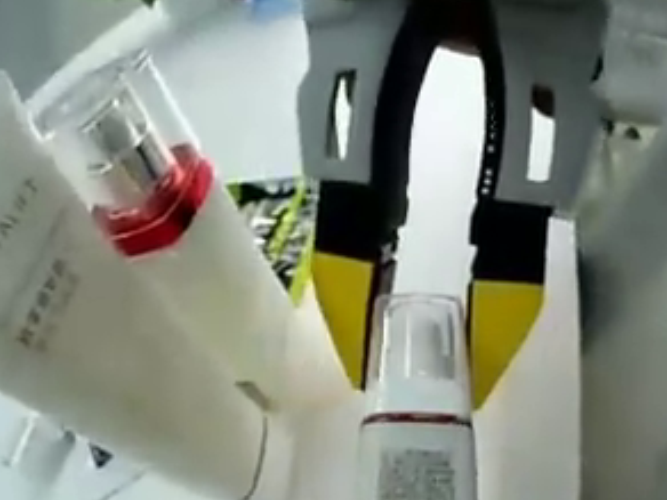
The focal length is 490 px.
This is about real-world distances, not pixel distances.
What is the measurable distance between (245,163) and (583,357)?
0.290 metres

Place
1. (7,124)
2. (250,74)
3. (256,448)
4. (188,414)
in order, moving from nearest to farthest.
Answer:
(7,124)
(188,414)
(256,448)
(250,74)

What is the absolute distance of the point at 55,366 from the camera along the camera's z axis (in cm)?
9.5

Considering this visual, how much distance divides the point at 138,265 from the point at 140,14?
1379 mm

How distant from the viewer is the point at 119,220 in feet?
0.437

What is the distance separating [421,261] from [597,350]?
4.14 inches

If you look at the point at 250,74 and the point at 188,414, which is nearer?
the point at 188,414

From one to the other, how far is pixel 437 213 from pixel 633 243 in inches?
4.61

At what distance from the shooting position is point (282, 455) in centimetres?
19.6

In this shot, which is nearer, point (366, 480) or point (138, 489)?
point (366, 480)

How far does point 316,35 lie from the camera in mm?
136

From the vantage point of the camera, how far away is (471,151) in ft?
1.043

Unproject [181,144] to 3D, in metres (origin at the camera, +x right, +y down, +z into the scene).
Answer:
(-0.046, -0.033, 0.140)

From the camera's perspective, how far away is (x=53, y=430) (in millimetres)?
242

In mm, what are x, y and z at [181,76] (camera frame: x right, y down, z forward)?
(-210, -242, 614)

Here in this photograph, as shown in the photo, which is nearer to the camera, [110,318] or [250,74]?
[110,318]

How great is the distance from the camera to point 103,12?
7.288ft

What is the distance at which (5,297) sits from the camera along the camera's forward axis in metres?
0.086

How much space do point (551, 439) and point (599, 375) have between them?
0.041m

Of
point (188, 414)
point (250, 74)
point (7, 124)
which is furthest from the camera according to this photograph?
point (250, 74)

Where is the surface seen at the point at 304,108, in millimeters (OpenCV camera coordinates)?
(-9, -43, 142)

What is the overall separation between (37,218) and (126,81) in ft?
0.150

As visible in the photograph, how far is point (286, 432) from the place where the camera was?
0.212 meters
